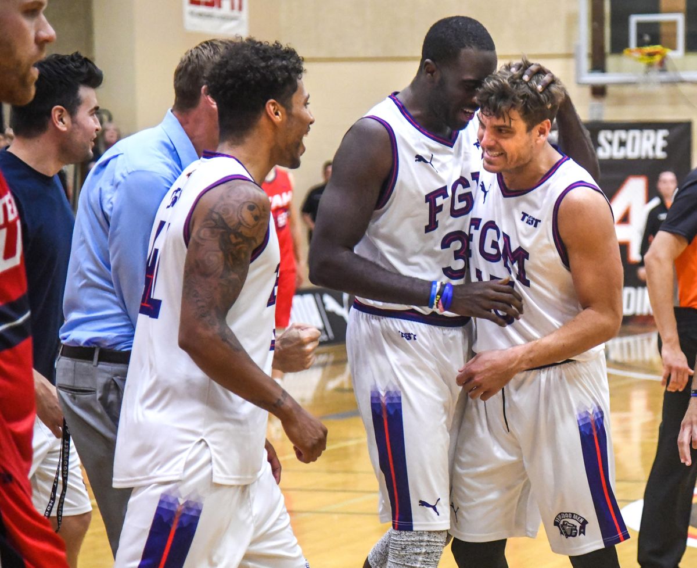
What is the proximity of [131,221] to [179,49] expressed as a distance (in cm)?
1857

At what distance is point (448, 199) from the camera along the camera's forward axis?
7086mm

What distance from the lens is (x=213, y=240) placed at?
498 cm

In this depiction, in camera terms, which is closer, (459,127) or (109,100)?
(459,127)

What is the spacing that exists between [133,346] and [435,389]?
1578 millimetres

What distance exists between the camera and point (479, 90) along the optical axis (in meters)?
6.70

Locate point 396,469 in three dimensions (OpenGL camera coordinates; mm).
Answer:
(162, -628, -6891)

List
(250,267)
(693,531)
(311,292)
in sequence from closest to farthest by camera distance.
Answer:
(250,267) → (693,531) → (311,292)

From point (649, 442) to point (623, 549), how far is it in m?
4.31

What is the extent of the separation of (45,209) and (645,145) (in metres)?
18.5

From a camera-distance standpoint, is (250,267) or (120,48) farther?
(120,48)

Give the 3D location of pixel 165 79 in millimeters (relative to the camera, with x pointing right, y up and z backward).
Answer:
(-2201, 2456, -24422)

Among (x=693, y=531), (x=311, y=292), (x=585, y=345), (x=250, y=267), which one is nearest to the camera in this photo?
(x=250, y=267)

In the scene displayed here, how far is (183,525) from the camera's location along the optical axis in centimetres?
508

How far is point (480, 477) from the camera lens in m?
7.06

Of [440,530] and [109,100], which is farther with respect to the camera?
[109,100]

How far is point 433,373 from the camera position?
6984 mm

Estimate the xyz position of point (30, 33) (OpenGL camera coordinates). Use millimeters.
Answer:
(-596, 469, -3811)

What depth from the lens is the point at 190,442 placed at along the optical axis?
5148 mm

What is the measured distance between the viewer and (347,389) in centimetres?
1867

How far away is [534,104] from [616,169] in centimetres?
1851

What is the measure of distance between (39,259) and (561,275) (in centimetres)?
177

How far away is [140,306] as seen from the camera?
18.0 ft
